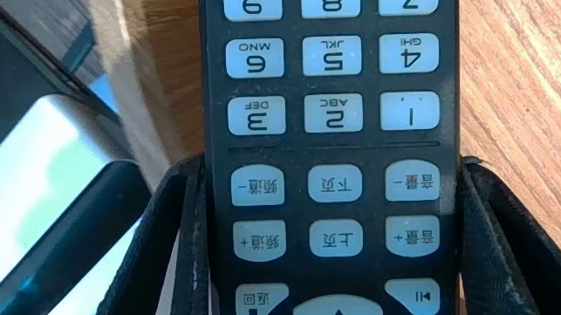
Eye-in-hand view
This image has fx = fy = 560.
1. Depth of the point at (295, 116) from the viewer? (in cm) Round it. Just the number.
10
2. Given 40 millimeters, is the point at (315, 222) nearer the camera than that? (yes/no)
no
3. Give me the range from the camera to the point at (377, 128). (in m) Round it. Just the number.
0.10
